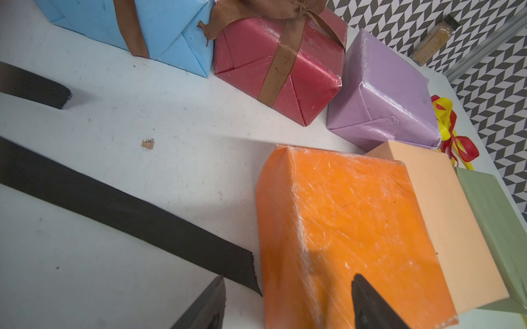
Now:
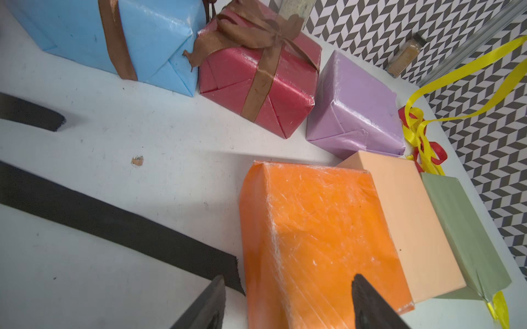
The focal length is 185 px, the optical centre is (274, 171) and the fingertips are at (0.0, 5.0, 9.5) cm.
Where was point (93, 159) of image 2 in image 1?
[101, 140]
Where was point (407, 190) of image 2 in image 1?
[442, 187]
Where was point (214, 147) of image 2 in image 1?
[229, 132]
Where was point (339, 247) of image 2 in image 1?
[373, 248]
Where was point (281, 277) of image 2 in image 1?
[309, 280]
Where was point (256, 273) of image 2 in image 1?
[276, 272]
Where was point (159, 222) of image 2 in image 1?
[170, 211]
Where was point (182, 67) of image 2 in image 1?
[197, 41]
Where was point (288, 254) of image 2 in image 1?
[317, 254]
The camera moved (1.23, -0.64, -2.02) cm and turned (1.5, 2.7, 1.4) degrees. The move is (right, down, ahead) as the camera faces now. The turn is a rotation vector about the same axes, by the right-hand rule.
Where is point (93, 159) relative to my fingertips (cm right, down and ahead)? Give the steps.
Same point in image 1: (101, 140)
Lens distortion: small, but non-square pixels can throw off triangulation
Estimated depth ≈ 16.8 cm
Right of the camera ≈ -16.6 cm
Down from the camera ≈ -1.1 cm
From the fingertips = (right, down, depth) - fingertips = (-16.6, -1.1, 16.8) - (0.0, 5.0, 9.5) = (-16.6, -6.1, 7.3) cm
If I closed now, would that point be between the fingertips? no
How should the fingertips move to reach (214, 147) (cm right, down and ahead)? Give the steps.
Same point in image 1: (229, 132)
Lens distortion: small
With the camera's turn undone = (229, 132) rotated by (-1.5, -2.7, -1.4) degrees = (219, 138)
Shift in y = 138 - 147 = -9 px, too small to triangulate
Estimated depth ≈ 22.7 cm
Right of the camera = (x - centre x) * depth / focal length = (214 - 274) * 22.7 / 185 = -7.4 cm
Down from the camera = (y - centre y) * depth / focal length = (147 - 171) * 22.7 / 185 = -2.9 cm
From the fingertips = (right, down, depth) - fingertips = (-7.4, -2.9, 22.7) - (0.0, 5.0, 9.5) = (-7.4, -7.9, 13.2) cm
If I closed now, would that point be between the fingertips? no
